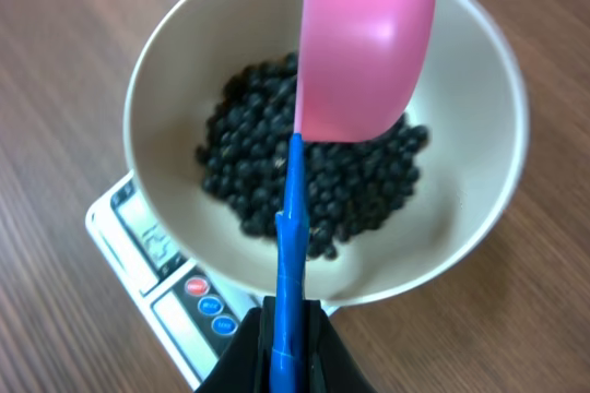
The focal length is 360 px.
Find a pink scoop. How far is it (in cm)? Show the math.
Location: (364, 36)
Edges: (300, 67), (420, 72)
Size in pixels = sqrt((420 - 300)^2 + (72 - 67)^2) = 120 px
True size: about 3.8 cm
Depth = focal length * true size / size in pixels = 360 * 3.8 / 120 = 11.4 cm
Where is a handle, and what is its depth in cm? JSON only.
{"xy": [291, 218], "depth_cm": 9.3}
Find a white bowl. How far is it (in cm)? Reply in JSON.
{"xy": [216, 36], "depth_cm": 18.7}
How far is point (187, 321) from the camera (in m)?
0.211
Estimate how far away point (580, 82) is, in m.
0.254
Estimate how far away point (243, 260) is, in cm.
16.6
